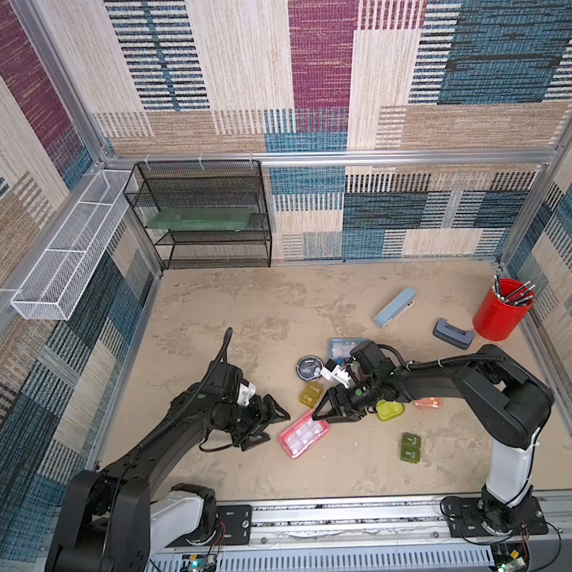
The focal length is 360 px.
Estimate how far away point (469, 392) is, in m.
0.521
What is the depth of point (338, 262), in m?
1.265
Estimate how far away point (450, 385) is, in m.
0.548
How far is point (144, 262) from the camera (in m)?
1.198
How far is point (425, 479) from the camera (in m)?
0.811
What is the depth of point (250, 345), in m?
1.030
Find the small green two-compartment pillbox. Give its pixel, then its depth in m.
(410, 452), 0.817 m
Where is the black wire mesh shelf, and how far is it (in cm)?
(199, 217), 99.2 cm
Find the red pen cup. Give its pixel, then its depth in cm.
(508, 304), 91.6 cm
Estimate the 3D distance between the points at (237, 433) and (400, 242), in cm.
80.4
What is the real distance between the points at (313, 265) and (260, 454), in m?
0.636
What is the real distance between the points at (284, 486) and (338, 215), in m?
0.768
